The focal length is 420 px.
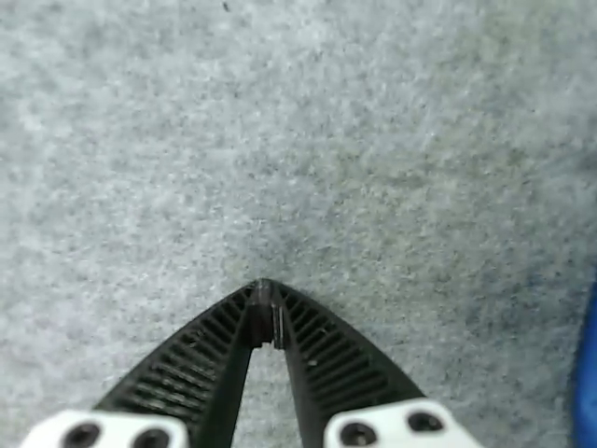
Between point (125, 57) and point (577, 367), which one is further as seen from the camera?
point (577, 367)

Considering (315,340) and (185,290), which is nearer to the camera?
(315,340)

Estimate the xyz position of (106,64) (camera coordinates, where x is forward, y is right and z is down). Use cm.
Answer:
(10.8, -4.6, -3.9)

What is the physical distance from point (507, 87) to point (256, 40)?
0.066 m

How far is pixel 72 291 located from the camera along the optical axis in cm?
12.0

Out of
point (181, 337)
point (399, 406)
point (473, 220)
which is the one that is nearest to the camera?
point (399, 406)

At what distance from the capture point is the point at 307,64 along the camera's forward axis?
0.109 metres

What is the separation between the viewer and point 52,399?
128 millimetres

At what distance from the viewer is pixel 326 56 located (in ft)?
0.355

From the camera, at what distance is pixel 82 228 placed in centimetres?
11.7

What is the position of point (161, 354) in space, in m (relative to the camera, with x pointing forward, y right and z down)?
(0.092, -0.028, 0.029)

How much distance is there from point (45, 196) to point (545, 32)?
0.137 meters

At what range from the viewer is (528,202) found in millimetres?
117

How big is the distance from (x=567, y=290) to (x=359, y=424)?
0.086 meters

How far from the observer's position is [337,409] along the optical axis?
79 millimetres

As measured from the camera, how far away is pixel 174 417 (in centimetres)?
7.7

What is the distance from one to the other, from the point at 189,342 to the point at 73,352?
49 mm

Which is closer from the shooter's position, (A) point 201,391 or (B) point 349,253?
(A) point 201,391

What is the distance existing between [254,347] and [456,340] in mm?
60

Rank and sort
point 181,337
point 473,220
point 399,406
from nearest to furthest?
point 399,406 < point 181,337 < point 473,220

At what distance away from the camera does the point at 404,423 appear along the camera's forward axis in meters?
0.072

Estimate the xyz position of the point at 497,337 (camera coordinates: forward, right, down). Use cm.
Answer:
(12.6, 6.2, 3.5)

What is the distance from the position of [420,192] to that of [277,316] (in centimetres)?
5.1
